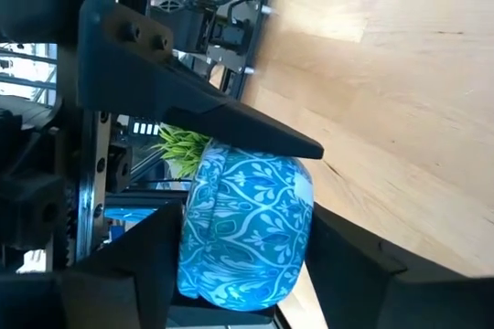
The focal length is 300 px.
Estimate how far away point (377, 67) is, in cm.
31.5
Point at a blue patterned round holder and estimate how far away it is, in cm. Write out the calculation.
Location: (248, 215)
Opposite edges: (228, 308), (262, 153)
Apparent size = √((262 − 228)² + (308 − 153)²) = 159 px
Actual size ≈ 5.1 cm
Distance from the camera = focal length × actual size / apparent size = 300 × 5.1 / 159 = 9.6 cm
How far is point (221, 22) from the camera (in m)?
0.525
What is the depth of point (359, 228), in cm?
8.2
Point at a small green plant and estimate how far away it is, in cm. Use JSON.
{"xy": [183, 145], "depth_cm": 50.6}
